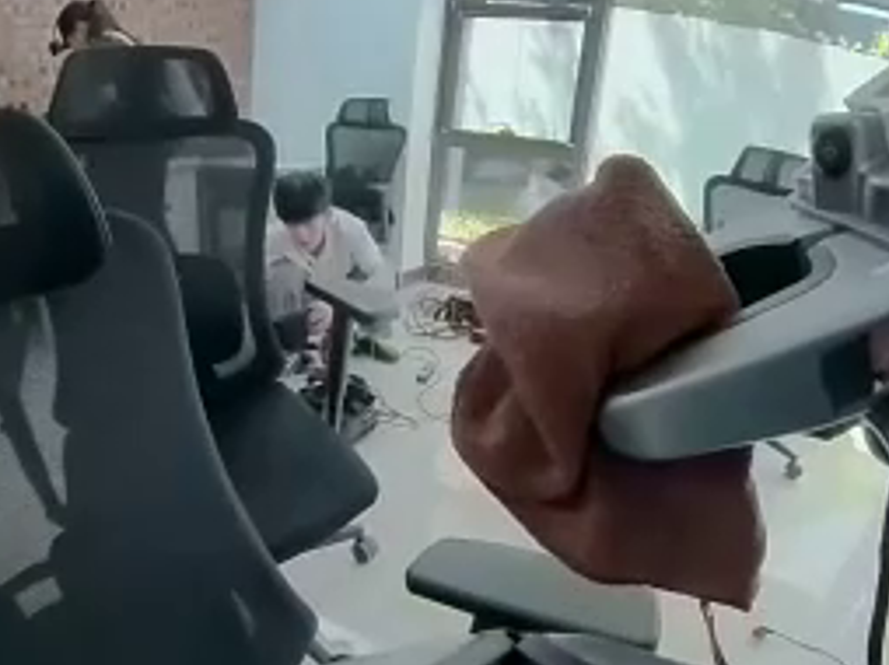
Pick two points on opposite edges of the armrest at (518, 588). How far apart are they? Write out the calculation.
Physical span ≈ 23.8 cm
Opposite edges: (406, 576), (657, 603)
Span in the image = sqrt((657 - 406)^2 + (603 - 576)^2) = 252 px
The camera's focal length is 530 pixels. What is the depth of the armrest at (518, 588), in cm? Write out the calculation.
Distance = focal length * physical span / span in the image = 530 * 23.8 / 252 = 50.1 cm
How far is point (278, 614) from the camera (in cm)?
54.2
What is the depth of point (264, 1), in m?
2.93
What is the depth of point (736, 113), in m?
2.62
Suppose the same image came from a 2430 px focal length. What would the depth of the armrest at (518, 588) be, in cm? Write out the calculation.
Distance = focal length * physical span / span in the image = 2430 * 23.8 / 252 = 229.5 cm
